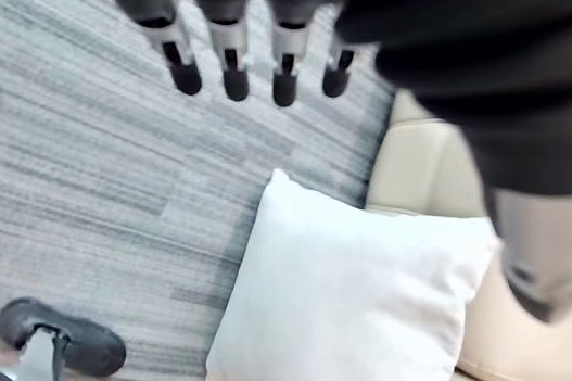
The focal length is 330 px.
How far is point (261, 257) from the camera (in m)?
0.532
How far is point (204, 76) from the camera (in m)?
0.579
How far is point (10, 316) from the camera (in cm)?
43.5
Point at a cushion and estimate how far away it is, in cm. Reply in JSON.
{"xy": [344, 315], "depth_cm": 40.7}
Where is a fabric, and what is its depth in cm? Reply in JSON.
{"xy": [423, 175], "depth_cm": 59.1}
